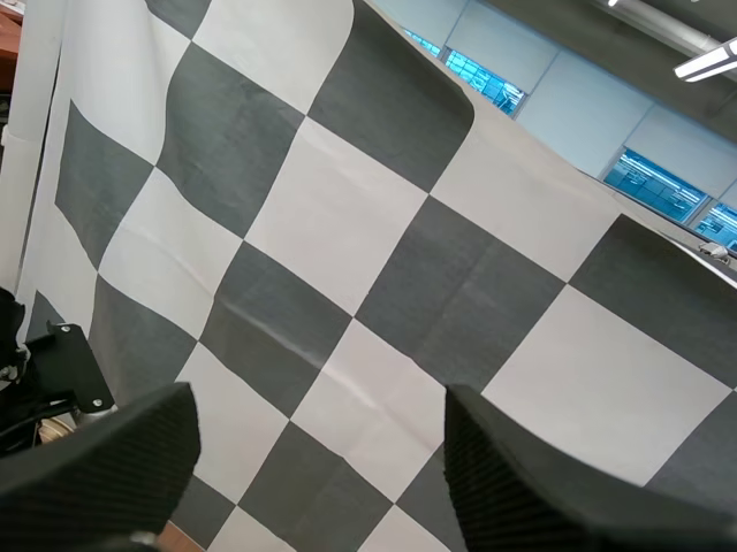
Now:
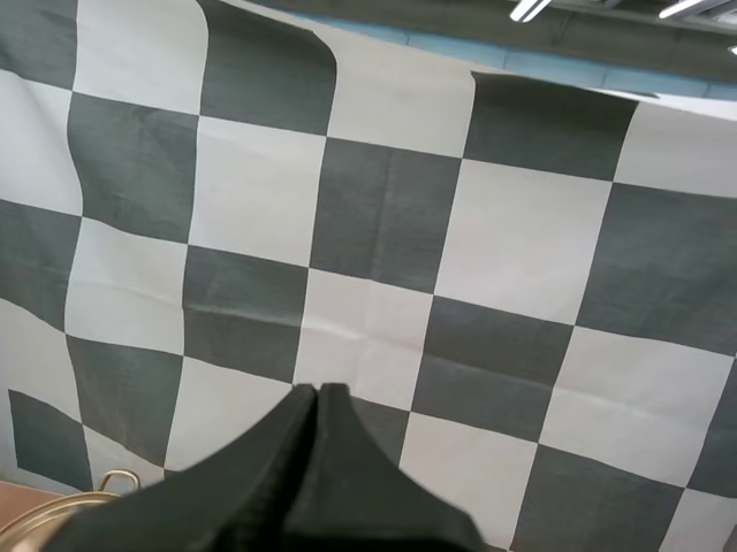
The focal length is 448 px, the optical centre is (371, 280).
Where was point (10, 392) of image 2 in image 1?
[37, 294]
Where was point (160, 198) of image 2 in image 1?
[234, 182]
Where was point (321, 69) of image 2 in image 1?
[453, 121]
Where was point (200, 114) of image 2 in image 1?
[308, 115]
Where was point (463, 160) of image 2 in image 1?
[567, 286]
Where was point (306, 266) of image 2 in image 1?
[351, 315]
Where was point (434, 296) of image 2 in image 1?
hidden
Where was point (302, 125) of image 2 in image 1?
[408, 172]
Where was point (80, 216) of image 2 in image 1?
[152, 165]
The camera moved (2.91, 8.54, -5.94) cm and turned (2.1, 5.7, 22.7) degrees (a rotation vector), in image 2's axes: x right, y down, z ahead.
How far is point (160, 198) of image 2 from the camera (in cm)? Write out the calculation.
In image 1: (234, 182)
Lens distortion: small
Corrected for the turn = (234, 182) rotated by (-2.1, -5.7, -22.7) degrees = (160, 266)
Disparity in y = 266 − 198 = 68 px
Pixels from centre = 266 − 280 = -14 px
Depth = (focal length × move down − pixels from centre × move ahead) / disparity = (448 × 8.54 − (-14) × (-5.94)) / 68 = (3825.92 − 83.16) / 68 = 3742.76 / 68 = 55.0 cm
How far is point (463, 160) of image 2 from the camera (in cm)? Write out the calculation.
In image 1: (567, 286)
Lens distortion: small
Corrected for the turn = (567, 286) rotated by (-2.1, -5.7, -22.7) degrees = (508, 237)
Disparity in y = 237 − 160 = 77 px
Pixels from centre = 237 − 280 = -43 px
Depth = (focal length × move down − pixels from centre × move ahead) / disparity = (448 × 8.54 − (-43) × (-5.94)) / 77 = (3825.92 − 255.42) / 77 = 3570.5 / 77 = 46.4 cm
